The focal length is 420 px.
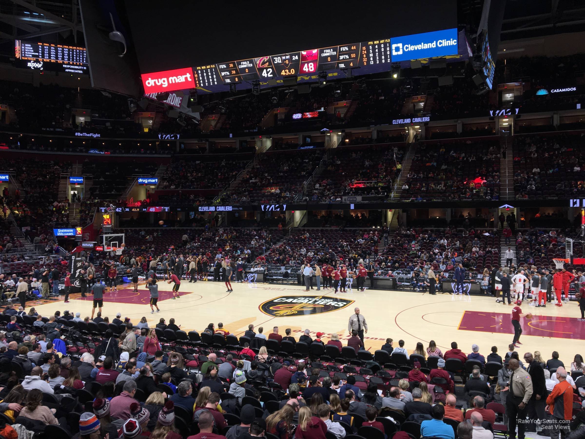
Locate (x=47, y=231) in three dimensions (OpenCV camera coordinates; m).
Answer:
(-21.40, 1.01, 37.00)

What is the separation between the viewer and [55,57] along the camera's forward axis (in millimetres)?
35219

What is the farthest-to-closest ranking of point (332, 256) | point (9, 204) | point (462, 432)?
1. point (9, 204)
2. point (332, 256)
3. point (462, 432)

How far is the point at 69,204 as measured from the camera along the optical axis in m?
41.5

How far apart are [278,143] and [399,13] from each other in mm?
36945

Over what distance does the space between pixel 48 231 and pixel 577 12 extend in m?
44.8

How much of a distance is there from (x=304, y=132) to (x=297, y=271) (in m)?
18.1

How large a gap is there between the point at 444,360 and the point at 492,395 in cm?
133

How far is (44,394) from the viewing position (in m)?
6.69

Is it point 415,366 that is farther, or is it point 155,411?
point 415,366

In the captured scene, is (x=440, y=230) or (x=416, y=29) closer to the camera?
(x=416, y=29)

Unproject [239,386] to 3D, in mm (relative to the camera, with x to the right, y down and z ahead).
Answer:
(-928, 2915, 7414)

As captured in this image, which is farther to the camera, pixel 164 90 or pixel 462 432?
pixel 164 90

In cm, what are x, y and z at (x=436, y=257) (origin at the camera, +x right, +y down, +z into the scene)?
(864, 226, 2538)

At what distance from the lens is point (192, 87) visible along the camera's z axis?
37.9 feet

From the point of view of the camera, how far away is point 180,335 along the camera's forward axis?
1220cm

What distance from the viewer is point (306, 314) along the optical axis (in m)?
17.1

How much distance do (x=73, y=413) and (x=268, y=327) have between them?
9.62m

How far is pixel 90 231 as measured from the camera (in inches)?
1544

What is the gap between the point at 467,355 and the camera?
10.2 meters

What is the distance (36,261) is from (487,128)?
37815 mm

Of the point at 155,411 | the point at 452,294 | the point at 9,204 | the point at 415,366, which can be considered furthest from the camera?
the point at 9,204

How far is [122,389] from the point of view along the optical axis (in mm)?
6766
